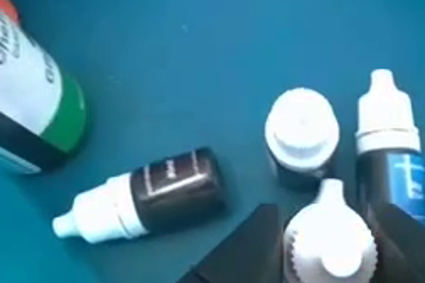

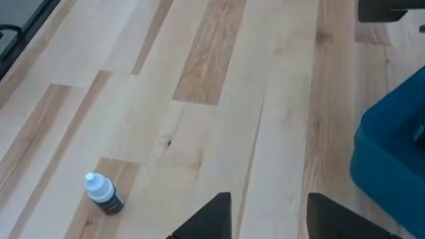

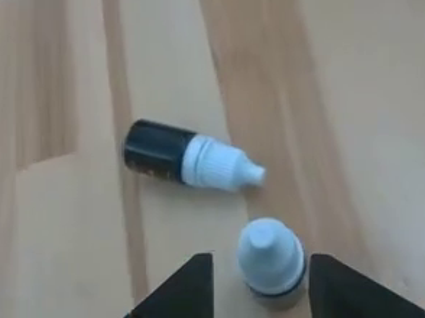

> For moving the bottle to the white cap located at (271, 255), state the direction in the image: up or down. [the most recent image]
down
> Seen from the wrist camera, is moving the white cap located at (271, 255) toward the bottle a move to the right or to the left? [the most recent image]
left
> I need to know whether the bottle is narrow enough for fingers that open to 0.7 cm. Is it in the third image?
nope
